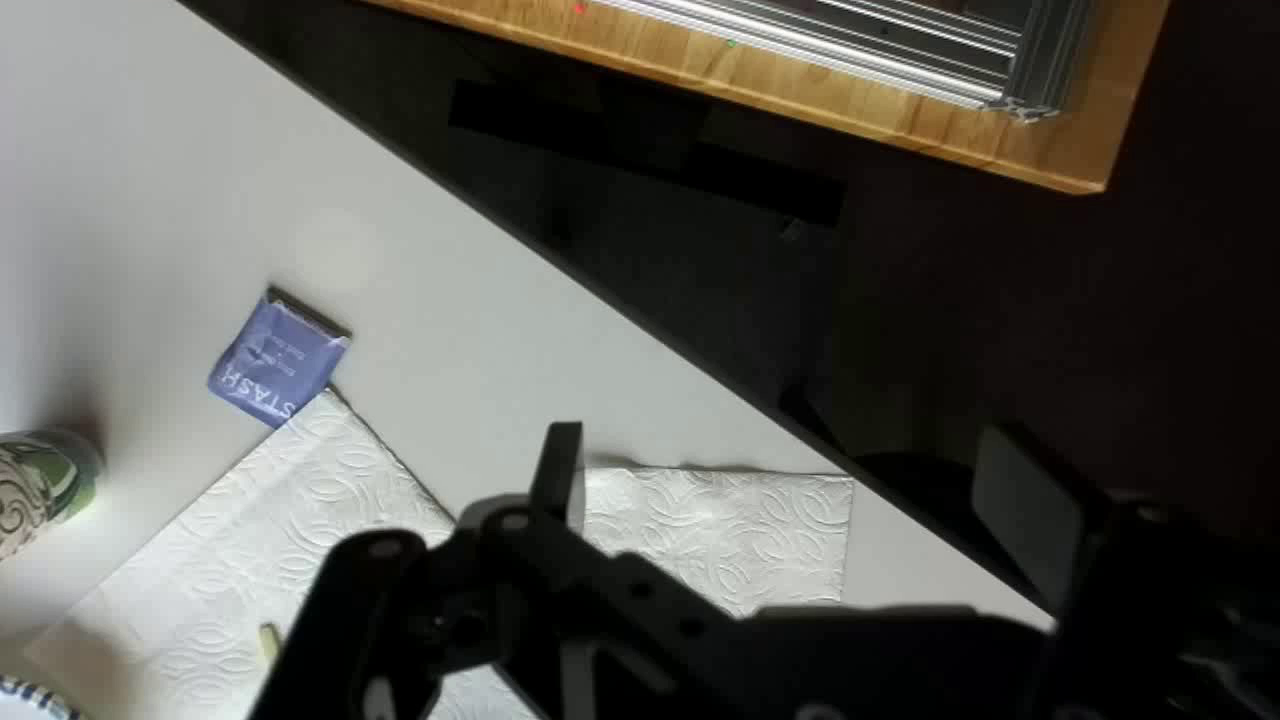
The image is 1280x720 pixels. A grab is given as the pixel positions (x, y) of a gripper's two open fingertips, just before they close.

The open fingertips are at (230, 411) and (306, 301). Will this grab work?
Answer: Yes

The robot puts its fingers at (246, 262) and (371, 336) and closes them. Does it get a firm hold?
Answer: No

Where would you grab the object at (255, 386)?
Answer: [[225, 321], [334, 402]]

